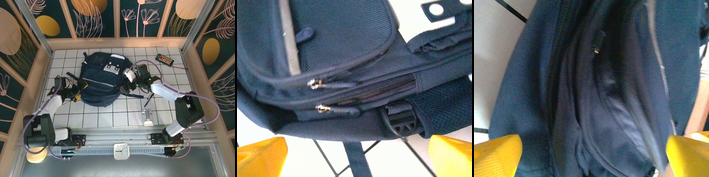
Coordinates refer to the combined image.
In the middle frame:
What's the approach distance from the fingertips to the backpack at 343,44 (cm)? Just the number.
8.0

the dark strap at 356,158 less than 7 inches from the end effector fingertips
Yes

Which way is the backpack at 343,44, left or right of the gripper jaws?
left

